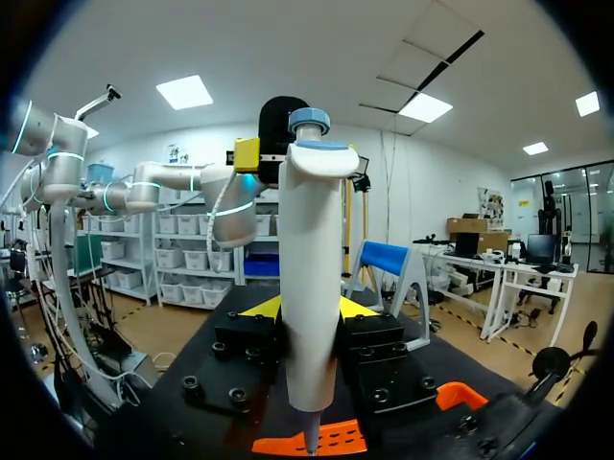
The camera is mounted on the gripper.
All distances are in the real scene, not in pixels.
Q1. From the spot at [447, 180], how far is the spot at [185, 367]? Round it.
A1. 13 ft

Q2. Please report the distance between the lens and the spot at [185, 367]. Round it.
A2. 1 ft

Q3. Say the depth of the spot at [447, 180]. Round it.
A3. 10 ft

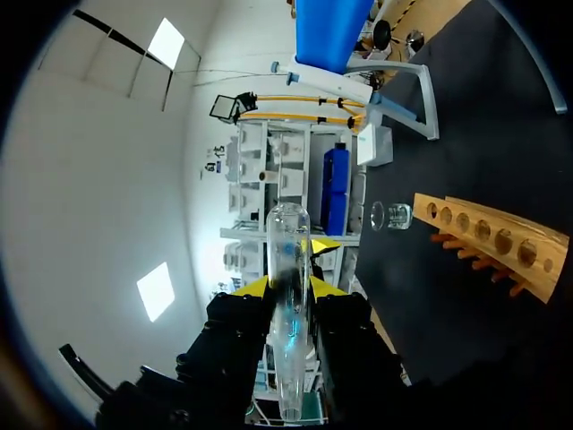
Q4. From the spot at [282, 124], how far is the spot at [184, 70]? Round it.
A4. 6 ft

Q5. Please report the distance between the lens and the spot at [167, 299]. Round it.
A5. 6 ft

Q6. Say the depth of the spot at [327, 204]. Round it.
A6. 7 ft

